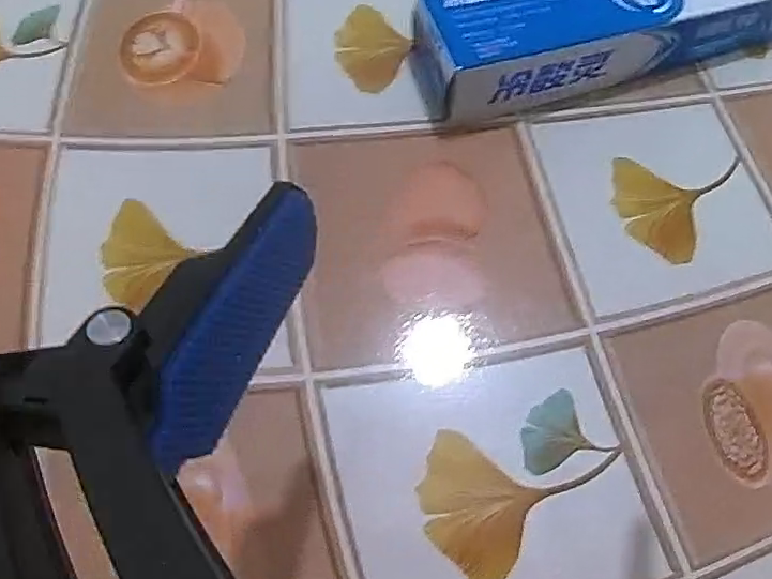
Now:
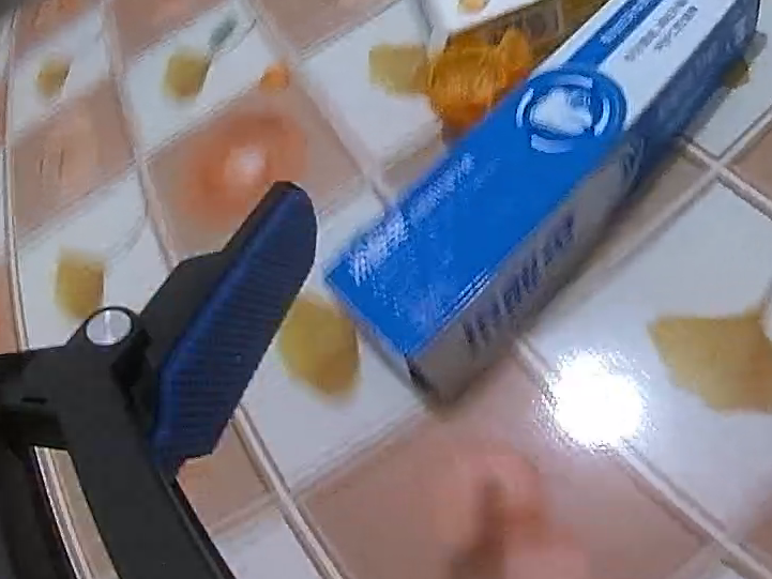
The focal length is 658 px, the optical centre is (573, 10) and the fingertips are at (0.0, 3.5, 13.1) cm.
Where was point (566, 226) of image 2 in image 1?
[602, 60]
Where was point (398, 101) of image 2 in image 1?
out of view
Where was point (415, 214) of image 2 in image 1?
out of view
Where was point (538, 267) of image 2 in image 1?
[568, 75]
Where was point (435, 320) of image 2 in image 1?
[491, 55]
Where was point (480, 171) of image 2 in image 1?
out of view
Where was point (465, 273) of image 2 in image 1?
[525, 42]
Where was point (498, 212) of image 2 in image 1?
[565, 21]
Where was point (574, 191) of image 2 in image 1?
[621, 37]
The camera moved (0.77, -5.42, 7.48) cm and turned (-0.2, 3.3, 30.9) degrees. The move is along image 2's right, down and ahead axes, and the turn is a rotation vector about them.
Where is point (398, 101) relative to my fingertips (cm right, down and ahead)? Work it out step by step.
Same point in image 1: out of view, so can't triangulate
Depth ≈ 28.2 cm
Right of the camera ≈ -7.7 cm
Down from the camera ≈ 4.0 cm
Offset = (right, down, depth) - fingertips = (-7.7, 4.0, 28.2) - (0.0, 3.5, 13.1) = (-7.7, 0.5, 15.1) cm
Would closing now pinch that exact spot? no
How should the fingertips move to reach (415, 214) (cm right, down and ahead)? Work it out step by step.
Same point in image 1: out of view, so can't triangulate
Depth ≈ 19.8 cm
Right of the camera ≈ -5.0 cm
Down from the camera ≈ 6.5 cm
Offset = (right, down, depth) - fingertips = (-5.0, 6.5, 19.8) - (0.0, 3.5, 13.1) = (-5.0, 3.0, 6.7) cm
Would closing now pinch that exact spot? no
